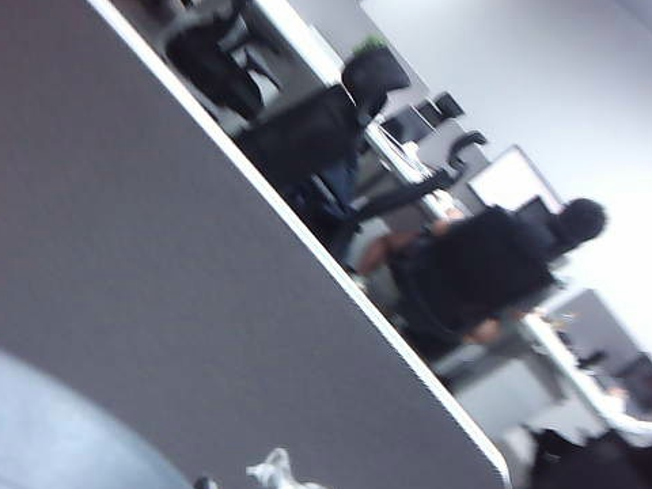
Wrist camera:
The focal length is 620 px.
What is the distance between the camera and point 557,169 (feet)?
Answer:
approx. 14.8 feet
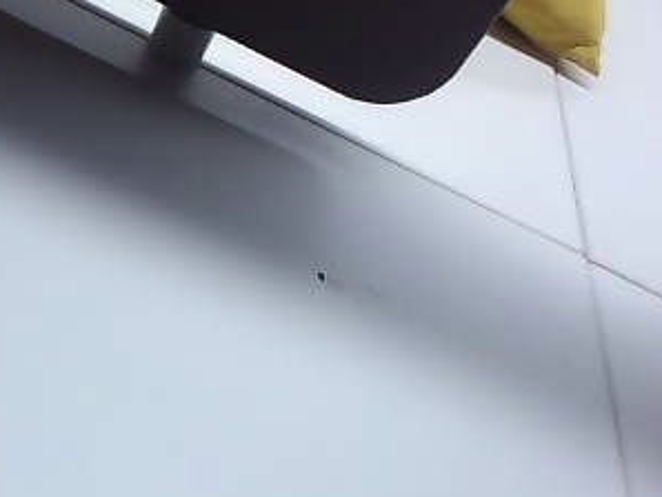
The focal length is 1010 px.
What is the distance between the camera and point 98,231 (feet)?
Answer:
approx. 1.1 feet
